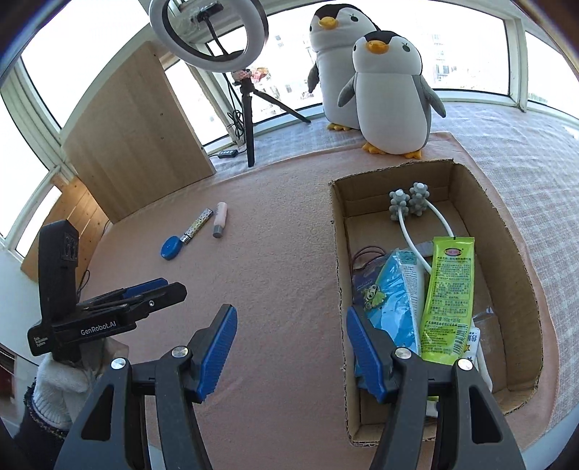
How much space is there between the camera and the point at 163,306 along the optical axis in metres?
0.17

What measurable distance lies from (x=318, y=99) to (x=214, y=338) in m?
0.60

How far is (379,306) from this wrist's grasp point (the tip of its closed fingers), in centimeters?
8.8

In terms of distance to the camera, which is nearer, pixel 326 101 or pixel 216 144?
pixel 326 101

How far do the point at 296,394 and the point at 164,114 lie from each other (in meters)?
0.59

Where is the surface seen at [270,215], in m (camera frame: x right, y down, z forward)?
(-0.031, -0.056, 0.346)

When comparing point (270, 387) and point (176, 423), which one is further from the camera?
point (270, 387)

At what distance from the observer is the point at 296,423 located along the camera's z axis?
0.567 ft

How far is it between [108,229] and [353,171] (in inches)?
36.12

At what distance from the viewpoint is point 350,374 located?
142 millimetres

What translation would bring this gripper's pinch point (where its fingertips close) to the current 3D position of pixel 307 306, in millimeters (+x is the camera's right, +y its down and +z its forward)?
(18, 25, 114)

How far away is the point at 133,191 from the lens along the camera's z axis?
0.56m

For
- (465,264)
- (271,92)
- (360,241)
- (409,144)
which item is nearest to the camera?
(465,264)

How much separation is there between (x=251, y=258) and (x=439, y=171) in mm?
274

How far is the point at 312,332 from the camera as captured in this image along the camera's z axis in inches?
8.83

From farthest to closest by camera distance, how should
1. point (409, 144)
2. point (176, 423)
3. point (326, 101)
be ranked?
point (326, 101)
point (409, 144)
point (176, 423)

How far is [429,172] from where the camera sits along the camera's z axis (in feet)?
0.71

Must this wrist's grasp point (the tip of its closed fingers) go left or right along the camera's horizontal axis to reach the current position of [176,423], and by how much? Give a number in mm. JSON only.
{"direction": "left", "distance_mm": 32}

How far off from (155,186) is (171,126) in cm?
20.4

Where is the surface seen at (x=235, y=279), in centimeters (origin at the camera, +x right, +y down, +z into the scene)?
(-7.7, 3.9, 30.1)

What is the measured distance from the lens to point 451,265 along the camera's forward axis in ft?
0.53

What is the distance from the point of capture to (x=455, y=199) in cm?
22.4

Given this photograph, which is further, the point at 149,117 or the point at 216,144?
the point at 216,144

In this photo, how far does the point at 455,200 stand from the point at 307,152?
29.7cm

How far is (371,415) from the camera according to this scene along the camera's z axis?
0.15m

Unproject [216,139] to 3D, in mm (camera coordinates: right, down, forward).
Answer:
(-229, -343, 598)

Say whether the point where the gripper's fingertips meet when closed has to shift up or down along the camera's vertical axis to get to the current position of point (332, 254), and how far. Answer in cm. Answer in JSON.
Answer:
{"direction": "up", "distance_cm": 3.2}
